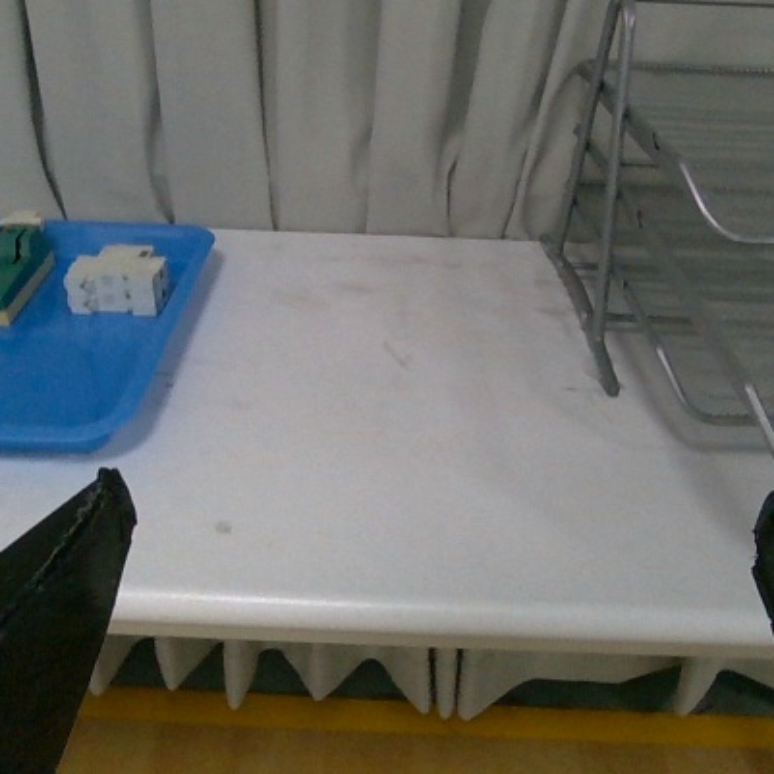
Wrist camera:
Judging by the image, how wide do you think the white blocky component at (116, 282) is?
Just about 86 mm.
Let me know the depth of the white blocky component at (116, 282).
Roughly 653 mm from the viewpoint.
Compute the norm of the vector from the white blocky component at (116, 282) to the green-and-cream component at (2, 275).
Just about 103 mm.
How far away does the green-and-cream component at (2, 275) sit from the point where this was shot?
Its depth is about 664 mm.
